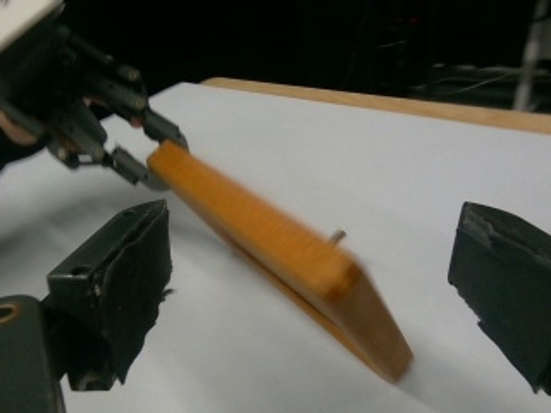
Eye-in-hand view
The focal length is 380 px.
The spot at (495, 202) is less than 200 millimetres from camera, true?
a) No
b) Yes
a
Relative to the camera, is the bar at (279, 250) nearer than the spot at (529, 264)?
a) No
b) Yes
a
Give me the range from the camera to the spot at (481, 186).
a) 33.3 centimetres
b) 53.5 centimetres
a
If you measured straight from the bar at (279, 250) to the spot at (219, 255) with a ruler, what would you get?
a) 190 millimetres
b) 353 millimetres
a
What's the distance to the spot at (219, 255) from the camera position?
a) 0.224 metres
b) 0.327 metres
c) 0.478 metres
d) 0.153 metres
b
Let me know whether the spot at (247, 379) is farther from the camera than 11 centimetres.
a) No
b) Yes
b
